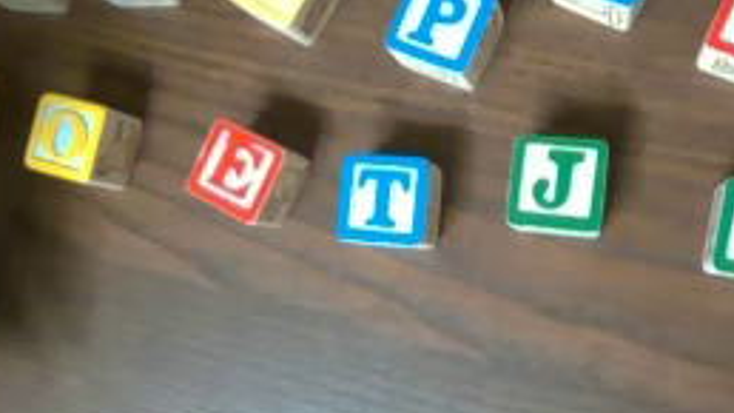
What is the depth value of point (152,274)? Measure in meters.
0.367 meters

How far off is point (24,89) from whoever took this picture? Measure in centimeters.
38.8 centimeters

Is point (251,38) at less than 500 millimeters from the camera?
yep

